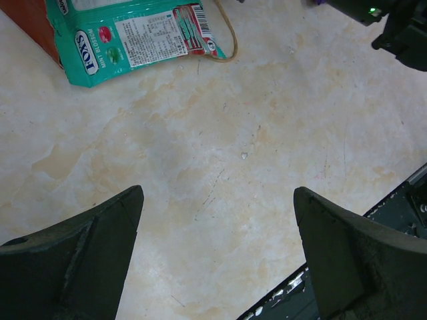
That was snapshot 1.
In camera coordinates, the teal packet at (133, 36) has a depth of 25.7 centimetres.
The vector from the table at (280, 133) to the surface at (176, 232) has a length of 18.3 centimetres.
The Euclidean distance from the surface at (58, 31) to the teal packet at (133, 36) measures 6.8 centimetres.
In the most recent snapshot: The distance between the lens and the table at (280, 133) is 34.6 centimetres.
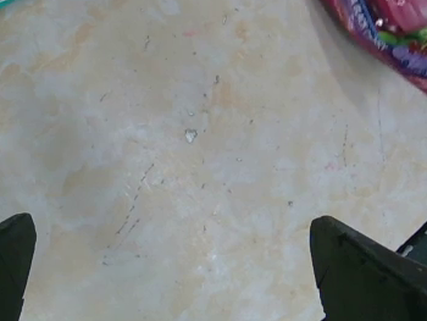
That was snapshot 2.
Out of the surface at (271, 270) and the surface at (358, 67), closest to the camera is the surface at (271, 270).
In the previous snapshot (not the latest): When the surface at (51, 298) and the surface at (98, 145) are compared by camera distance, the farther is the surface at (98, 145).
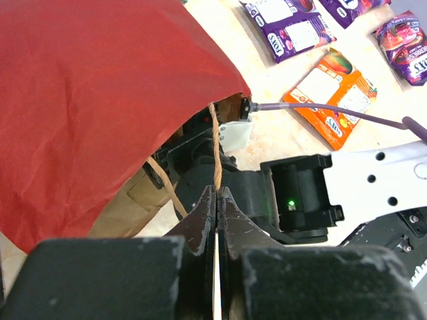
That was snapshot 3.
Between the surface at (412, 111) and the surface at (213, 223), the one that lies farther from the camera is the surface at (412, 111).
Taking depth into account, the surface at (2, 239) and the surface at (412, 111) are 73.2 centimetres apart.
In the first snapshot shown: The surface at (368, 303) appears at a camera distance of 7.6 centimetres.
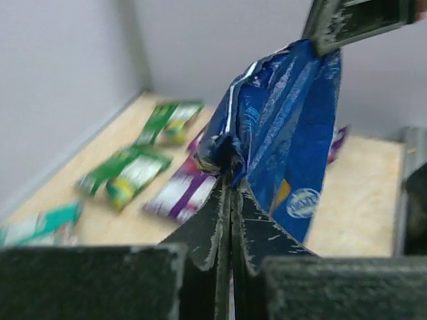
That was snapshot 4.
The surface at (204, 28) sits 86.5 centimetres from the camera.
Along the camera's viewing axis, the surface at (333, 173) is 72.2 centimetres out.
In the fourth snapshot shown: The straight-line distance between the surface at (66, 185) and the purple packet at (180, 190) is 26.7 centimetres.
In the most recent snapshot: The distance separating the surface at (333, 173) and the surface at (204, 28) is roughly 46.9 centimetres.
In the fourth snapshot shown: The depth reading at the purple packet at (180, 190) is 69.8 centimetres.
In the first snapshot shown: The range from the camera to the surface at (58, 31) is 24.2 centimetres.
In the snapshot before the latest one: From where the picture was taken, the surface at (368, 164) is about 20.5 centimetres away.
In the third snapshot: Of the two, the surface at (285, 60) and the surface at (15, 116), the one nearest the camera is the surface at (15, 116).
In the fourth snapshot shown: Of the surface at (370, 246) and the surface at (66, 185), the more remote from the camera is the surface at (66, 185).
